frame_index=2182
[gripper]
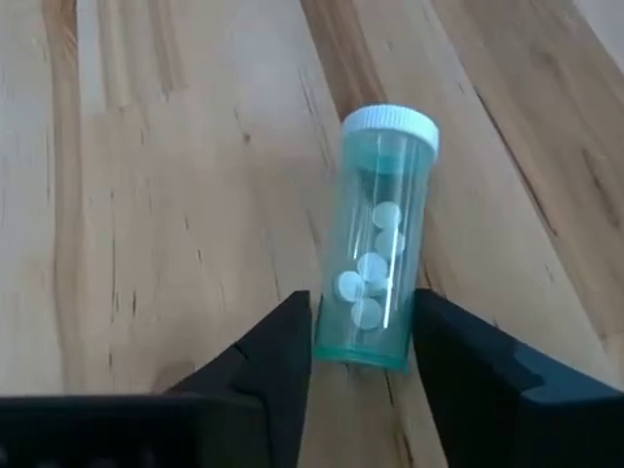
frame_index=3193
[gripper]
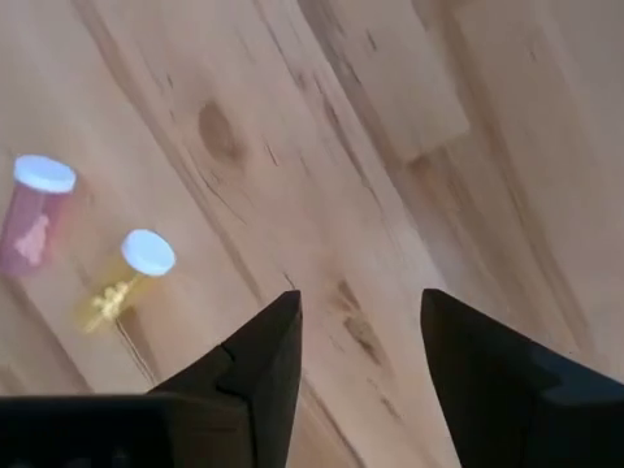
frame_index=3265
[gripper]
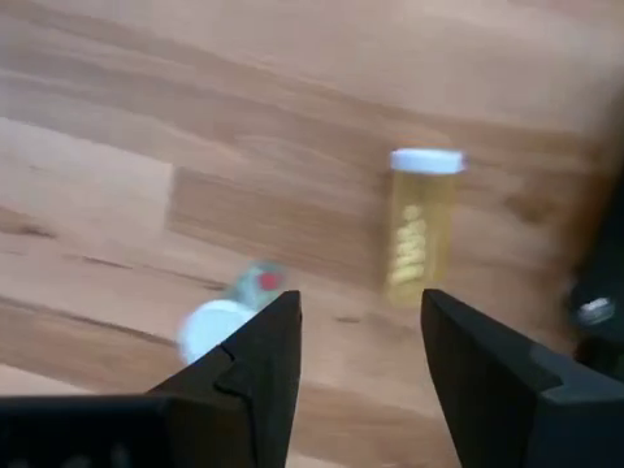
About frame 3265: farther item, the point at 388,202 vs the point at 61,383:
the point at 61,383
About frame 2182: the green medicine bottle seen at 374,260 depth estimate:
0.097 meters
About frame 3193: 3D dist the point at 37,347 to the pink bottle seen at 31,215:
0.088 meters
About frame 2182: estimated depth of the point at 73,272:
0.130 meters
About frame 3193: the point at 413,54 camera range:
0.190 meters
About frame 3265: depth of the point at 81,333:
0.224 meters
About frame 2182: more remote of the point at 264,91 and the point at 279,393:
the point at 264,91
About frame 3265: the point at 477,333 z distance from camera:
0.077 meters
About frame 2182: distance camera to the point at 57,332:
0.124 meters
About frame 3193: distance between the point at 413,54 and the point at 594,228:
0.118 meters
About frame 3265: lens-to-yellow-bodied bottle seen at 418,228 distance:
0.189 meters
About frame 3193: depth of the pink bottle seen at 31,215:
0.234 meters
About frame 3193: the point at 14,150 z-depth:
0.237 meters
